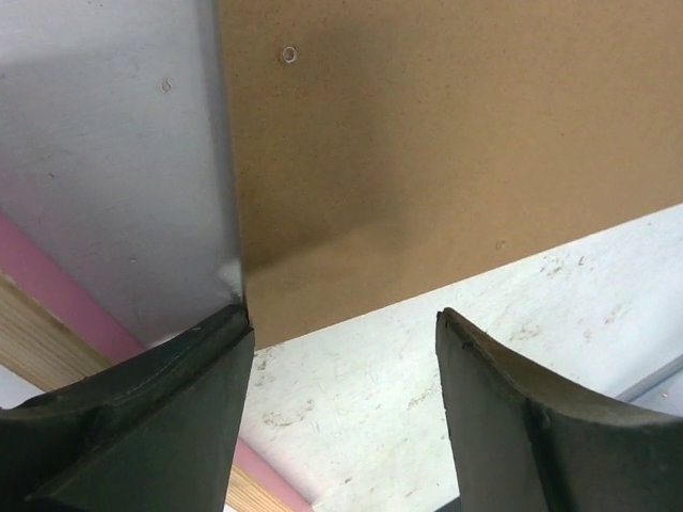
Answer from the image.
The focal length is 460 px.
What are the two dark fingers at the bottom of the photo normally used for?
They are used for gripping and holding objects.
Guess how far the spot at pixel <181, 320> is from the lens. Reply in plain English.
Close to 0.14 m.
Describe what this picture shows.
Two dark gripper fingers are near the corner of a flat brown panel, with a scuffed white surface, a shiny grey surface and a pink and wood-coloured edge around it.
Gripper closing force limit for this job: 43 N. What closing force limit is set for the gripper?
The gripper's closing force limit is 43 N.
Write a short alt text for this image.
Dark gripper fingers near the corner of a brown panel.
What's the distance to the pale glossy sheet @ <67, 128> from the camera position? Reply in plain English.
About 0.09 m from the camera.
